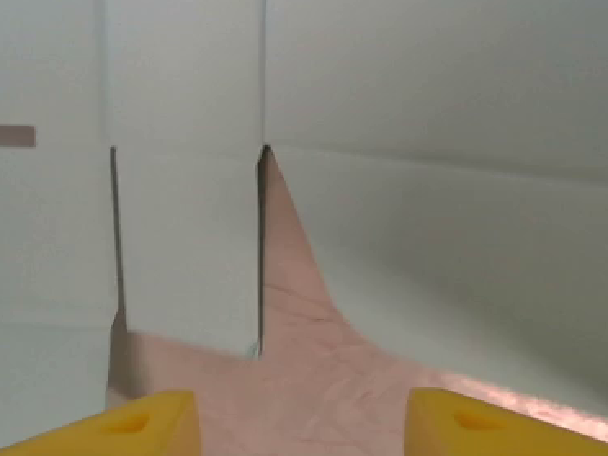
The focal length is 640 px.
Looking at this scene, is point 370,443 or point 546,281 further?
point 370,443

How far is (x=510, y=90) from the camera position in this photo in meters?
0.103

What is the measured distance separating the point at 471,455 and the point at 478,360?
0.046m

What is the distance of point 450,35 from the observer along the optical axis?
0.347 ft

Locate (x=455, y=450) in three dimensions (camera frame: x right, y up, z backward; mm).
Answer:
(17, -24, -73)

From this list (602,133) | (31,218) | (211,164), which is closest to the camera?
(602,133)

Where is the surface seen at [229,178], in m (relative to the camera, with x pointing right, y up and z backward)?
(-0.016, 0.011, -0.138)

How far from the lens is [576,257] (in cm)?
10.3

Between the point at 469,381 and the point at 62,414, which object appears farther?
the point at 62,414

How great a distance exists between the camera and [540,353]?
11.0 cm

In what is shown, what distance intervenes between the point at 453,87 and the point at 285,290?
0.055 m

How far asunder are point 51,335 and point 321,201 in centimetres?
9.2

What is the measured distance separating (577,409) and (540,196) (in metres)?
0.036

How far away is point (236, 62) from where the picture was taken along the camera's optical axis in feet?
0.430

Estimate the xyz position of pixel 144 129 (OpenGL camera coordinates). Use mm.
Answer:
(-37, 23, -147)

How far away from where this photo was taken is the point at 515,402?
115 mm

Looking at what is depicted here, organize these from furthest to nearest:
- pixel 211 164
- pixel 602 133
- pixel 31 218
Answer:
pixel 31 218, pixel 211 164, pixel 602 133

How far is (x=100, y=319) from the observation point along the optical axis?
169 millimetres

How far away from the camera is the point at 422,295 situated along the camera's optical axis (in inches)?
4.70

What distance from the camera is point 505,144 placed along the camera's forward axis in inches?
4.13

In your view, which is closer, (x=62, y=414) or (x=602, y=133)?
(x=602, y=133)

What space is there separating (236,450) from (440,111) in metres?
0.094

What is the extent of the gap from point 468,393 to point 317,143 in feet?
0.177
